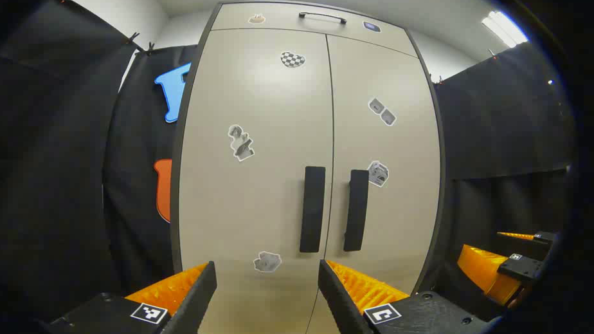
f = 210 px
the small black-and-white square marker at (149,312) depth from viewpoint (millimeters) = 49
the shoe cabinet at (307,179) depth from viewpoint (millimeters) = 279
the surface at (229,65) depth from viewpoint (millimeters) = 306
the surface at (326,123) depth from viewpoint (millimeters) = 324
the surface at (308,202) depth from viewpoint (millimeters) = 277
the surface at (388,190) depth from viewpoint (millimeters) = 334
